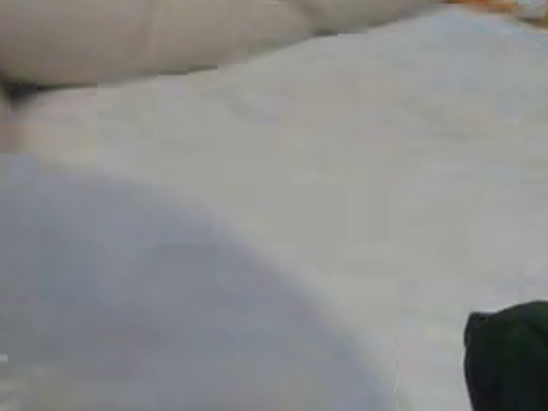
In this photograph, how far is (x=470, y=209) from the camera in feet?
2.101

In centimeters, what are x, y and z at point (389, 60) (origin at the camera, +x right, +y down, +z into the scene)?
(14.1, -17.9, 101.3)

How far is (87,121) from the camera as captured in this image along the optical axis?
2.971 feet

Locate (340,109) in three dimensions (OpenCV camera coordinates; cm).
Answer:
(7.0, -10.3, 87.6)

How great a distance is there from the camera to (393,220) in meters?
0.632

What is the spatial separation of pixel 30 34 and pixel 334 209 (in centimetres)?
52.3

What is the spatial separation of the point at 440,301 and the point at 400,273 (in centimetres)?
4.4

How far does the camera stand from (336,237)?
2.005 ft

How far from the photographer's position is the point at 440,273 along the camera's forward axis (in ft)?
1.821

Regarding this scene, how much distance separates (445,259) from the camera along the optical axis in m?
0.571

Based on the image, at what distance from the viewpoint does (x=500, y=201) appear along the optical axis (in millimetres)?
651

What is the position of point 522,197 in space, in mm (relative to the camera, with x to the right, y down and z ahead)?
(198, -4, 655)

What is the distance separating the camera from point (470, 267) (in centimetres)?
56.1

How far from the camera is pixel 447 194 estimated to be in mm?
668
